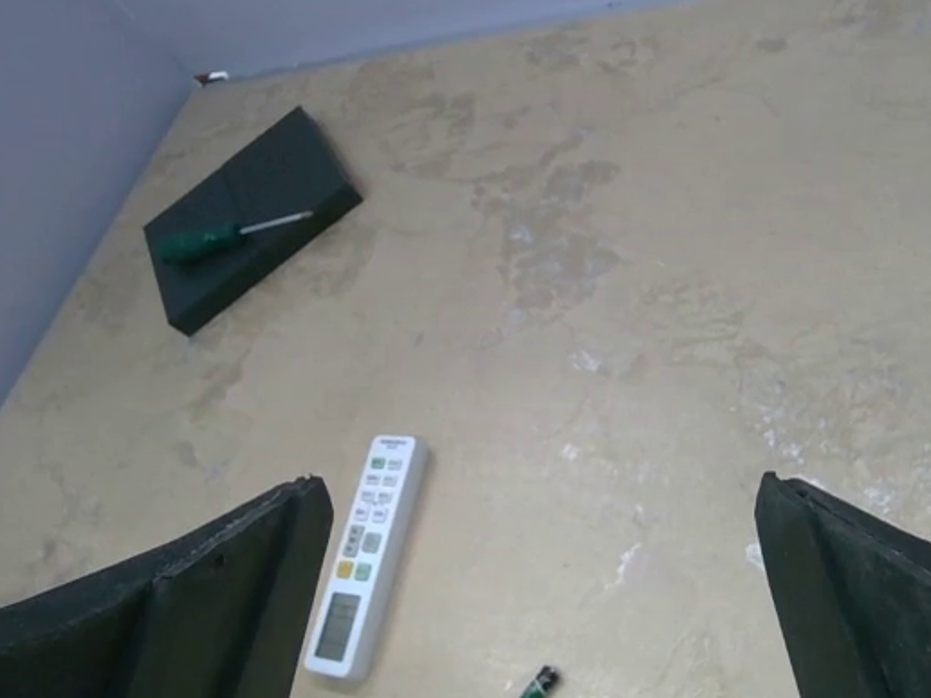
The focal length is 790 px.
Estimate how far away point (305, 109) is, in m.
0.807
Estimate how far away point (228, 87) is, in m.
0.904
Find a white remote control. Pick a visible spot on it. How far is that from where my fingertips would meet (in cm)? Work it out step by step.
Where the fingertips would meet: at (542, 471), depth ≈ 14.8 cm
White remote control: at (354, 601), depth ≈ 46.7 cm
Ahead = object depth - fingertip depth = 46.7 - 14.8 = 31.9 cm
Right of the fingertips ≈ -11.6 cm
Down from the fingertips ≈ 13.5 cm
Straight-line distance = √(ahead² + right² + down²) = √(31.9² + (-11.6)² + 13.5²) = 36.5 cm
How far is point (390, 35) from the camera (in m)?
0.823
